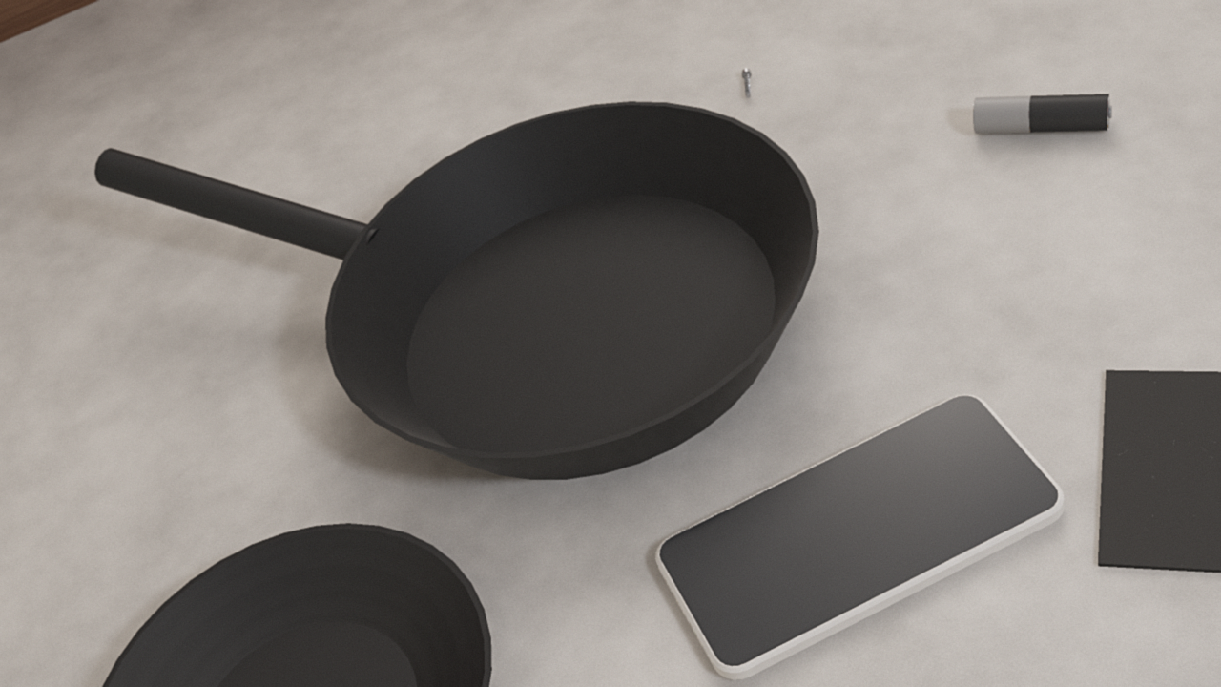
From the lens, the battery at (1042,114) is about 764 millimetres away.
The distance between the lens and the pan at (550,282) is 782 millimetres.
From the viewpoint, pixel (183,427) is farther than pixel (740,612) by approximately 169 millimetres.
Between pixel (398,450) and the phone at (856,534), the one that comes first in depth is the phone at (856,534).
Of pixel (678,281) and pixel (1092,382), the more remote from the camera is pixel (678,281).
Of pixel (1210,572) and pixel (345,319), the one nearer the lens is pixel (1210,572).
